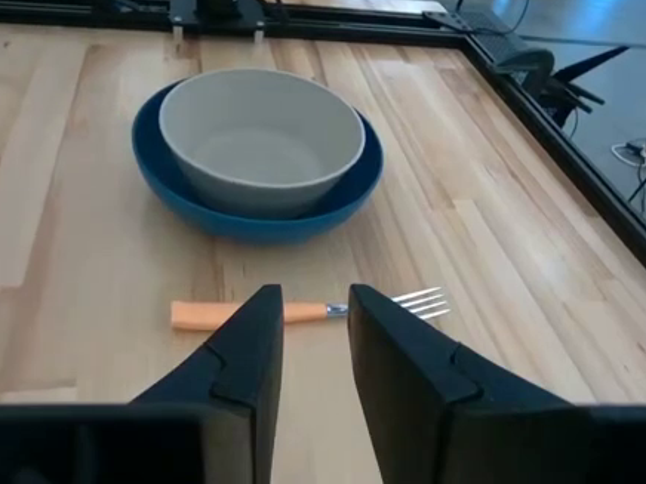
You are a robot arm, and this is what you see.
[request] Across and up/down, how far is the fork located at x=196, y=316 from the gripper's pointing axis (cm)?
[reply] Left 6.8 centimeters / down 12.1 centimeters.
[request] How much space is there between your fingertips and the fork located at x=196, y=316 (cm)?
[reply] 23.7 centimeters.
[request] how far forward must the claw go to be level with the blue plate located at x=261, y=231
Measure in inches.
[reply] 9.3 inches.
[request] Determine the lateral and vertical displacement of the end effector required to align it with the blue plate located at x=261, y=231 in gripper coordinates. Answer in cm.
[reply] Left 2.4 centimeters / down 7.5 centimeters.
